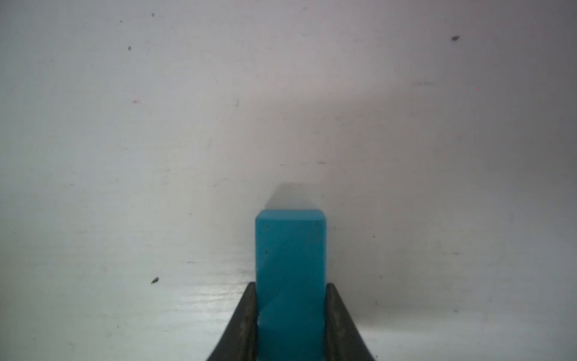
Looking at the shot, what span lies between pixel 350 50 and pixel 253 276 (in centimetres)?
10.8

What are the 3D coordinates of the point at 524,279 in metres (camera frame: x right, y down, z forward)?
(0.105, 0.042, 0.090)

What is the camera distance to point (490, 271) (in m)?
0.091

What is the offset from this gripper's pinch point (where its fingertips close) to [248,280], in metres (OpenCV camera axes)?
(-0.021, -0.004, 0.006)

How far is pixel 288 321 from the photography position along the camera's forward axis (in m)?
0.081

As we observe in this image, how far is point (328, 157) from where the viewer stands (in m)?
0.093

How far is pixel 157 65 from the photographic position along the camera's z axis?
0.093m

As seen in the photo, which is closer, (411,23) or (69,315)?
(411,23)

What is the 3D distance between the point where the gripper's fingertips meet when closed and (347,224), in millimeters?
41

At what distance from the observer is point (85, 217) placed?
0.103m

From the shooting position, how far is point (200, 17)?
0.090 m

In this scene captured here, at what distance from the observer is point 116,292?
105 mm

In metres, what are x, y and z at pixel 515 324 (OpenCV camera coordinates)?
(0.103, 0.062, 0.092)

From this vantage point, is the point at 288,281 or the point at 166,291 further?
the point at 166,291

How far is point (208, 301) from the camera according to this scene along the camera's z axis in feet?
0.339

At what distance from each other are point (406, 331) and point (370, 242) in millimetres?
45

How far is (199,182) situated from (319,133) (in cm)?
6.1

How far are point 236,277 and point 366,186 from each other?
7.6 centimetres

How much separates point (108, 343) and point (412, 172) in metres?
0.176

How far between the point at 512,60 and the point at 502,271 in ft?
0.278

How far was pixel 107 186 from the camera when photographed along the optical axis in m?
0.100

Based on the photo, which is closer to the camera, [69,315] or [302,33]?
[302,33]

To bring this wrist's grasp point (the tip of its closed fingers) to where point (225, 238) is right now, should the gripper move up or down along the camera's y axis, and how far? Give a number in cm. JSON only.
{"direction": "up", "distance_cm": 2.3}

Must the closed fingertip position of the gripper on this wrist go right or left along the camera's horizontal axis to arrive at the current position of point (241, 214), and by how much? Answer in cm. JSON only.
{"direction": "left", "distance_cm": 2.4}

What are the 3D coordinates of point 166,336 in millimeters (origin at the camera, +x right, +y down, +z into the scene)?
(-65, 77, 106)
